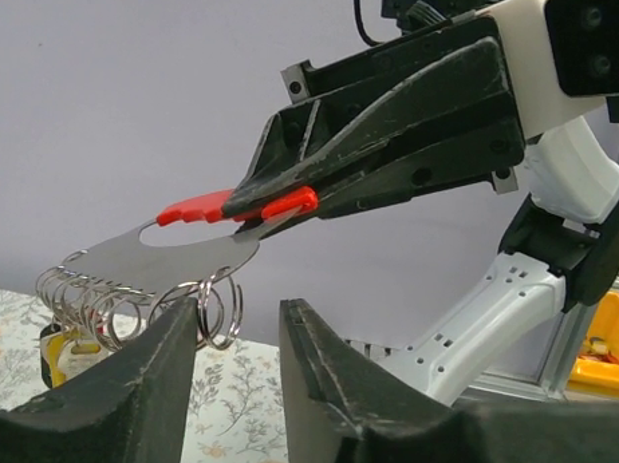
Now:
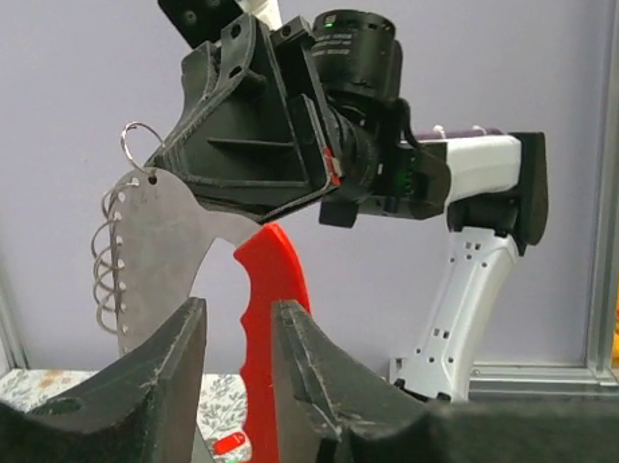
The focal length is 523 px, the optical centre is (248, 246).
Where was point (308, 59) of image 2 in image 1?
moved
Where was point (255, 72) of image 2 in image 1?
moved
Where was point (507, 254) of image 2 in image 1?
moved
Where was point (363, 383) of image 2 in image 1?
on the gripper
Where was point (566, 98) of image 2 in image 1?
hidden
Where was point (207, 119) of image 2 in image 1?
moved
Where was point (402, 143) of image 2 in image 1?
moved
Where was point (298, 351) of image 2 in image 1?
on the gripper
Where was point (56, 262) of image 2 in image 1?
out of view
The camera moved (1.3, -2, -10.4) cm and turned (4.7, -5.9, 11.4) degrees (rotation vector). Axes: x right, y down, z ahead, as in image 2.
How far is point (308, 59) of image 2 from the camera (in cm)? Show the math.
In image 1: it moved, so can't triangulate
Depth ≈ 26.9 cm
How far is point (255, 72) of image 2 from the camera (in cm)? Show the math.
In image 1: it moved, so can't triangulate
Depth ≈ 25.8 cm
